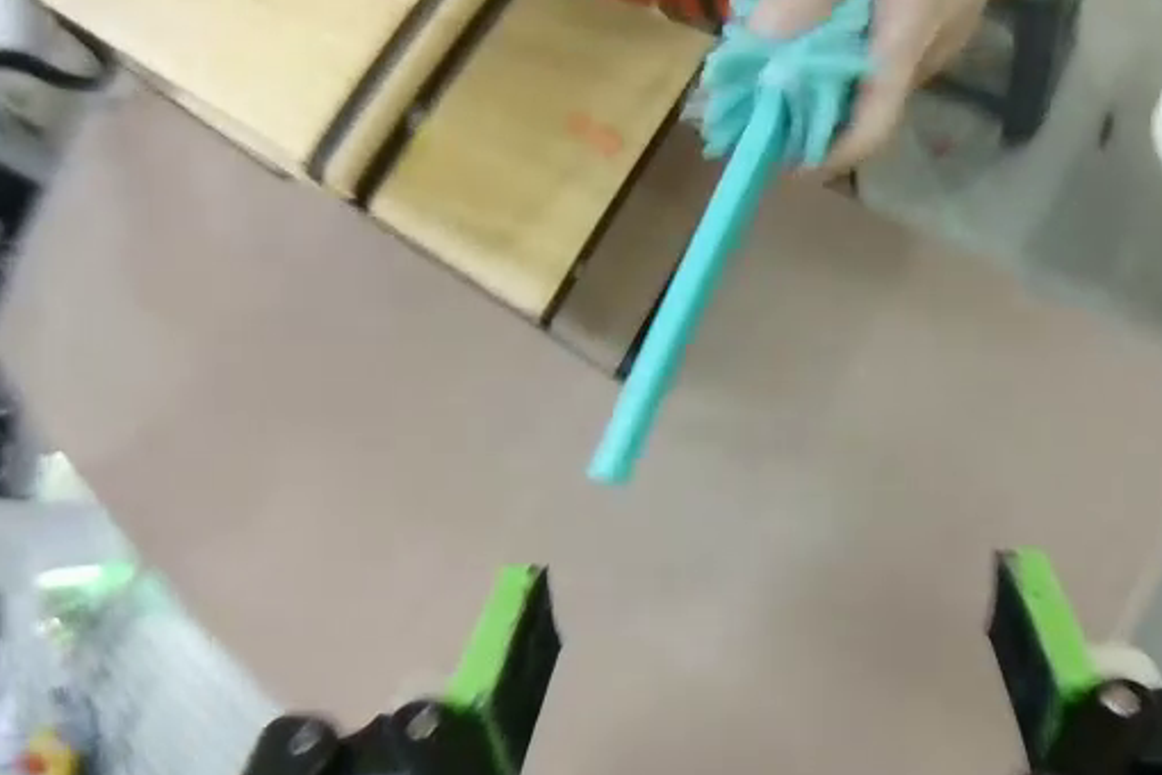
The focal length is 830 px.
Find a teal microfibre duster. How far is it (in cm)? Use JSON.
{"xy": [780, 96], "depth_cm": 27.9}
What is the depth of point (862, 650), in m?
0.520
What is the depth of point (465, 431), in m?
0.640
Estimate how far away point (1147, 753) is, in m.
0.082
